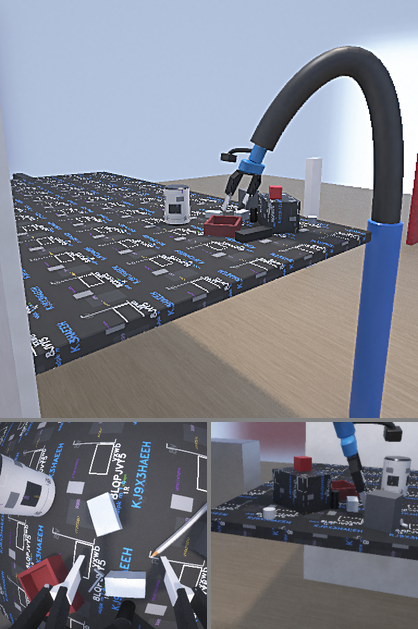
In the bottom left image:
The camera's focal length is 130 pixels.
What's the left-right separation from the fingertips to the hex key at x=97, y=580?
Answer:
3.6 centimetres left.
sideways and vertical correction to aim the gripper at the tray at x=44, y=577?
Answer:
13.7 centimetres left, 6.5 centimetres down.
Sideways, where's the pencil at x=185, y=527 compared to the fingertips?
Answer:
7.5 centimetres right.
How far up or down in the gripper frame must the TCP shift to be aligned with the pencil at x=185, y=527?
Answer:
3.5 centimetres up.
